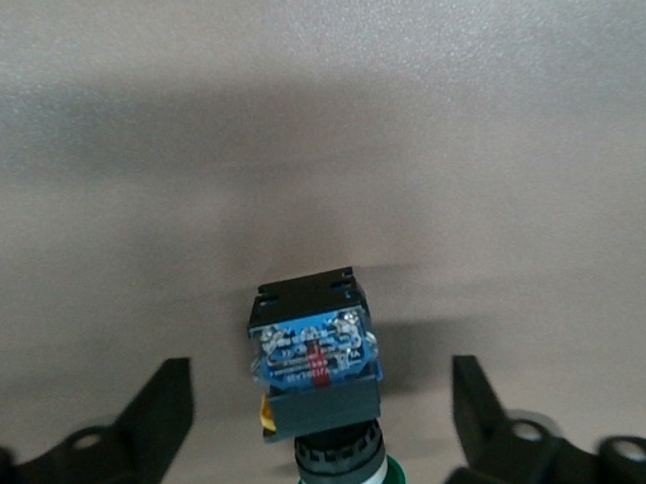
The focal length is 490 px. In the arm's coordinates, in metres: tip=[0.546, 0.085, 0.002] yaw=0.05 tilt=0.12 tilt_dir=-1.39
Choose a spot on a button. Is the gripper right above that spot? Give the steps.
Button: pixel (316, 360)
Where the gripper would land: (321, 369)
Gap right in the image: about 0.000 m
Gap up in the image: about 0.018 m
Image right, in the arm's axes = (cos(yaw), sin(yaw)) = (cos(0.05), sin(0.05)) = (0.999, 0.050)
Image up, in the arm's axes = (-sin(yaw), cos(yaw)) = (-0.050, 0.999)
Move = gap right * image right + gap up * image up = 0.000 * (0.999, 0.050) + 0.018 * (-0.050, 0.999) = (-0.001, 0.018) m
Goal = tip + move = (0.546, 0.085) + (-0.001, 0.018) = (0.545, 0.103) m
Distance to move = sqrt((-0.001)^2 + 0.018^2) = 0.018 m
Lined up (within 0.02 m)? 0.018 < 0.02, so yes
